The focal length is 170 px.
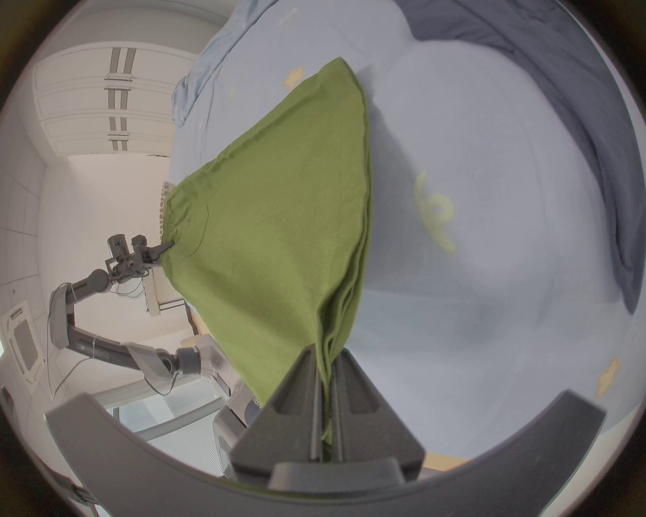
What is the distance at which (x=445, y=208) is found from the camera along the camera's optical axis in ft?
0.301

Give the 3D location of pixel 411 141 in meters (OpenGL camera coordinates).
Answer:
(0.061, 0.080, -0.097)

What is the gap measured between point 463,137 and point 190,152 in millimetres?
720

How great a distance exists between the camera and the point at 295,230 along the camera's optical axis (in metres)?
0.152

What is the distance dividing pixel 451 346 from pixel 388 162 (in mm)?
135

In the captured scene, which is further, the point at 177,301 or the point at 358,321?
the point at 177,301

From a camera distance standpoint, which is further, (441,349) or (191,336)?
(191,336)

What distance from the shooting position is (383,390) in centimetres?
12.7

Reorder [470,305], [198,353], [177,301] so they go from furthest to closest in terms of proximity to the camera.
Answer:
[177,301] > [198,353] > [470,305]

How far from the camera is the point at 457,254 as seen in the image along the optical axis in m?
0.090

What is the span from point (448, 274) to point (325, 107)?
0.164m

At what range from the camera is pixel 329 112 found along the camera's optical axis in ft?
0.399

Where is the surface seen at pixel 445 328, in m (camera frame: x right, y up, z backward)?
(0.082, -0.047, -0.097)

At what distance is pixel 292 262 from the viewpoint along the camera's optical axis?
6.10 inches

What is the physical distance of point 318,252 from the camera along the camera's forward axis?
0.449 feet

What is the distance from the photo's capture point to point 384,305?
12.3 centimetres

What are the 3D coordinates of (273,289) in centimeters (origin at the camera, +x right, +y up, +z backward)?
(-5.0, -3.2, -17.3)

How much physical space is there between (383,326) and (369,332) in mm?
13

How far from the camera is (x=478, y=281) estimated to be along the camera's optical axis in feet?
0.272

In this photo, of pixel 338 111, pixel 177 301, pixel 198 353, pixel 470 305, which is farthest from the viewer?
pixel 177 301

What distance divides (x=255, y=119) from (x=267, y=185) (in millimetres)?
136

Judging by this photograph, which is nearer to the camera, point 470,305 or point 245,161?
point 470,305

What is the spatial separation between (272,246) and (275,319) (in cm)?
7.4
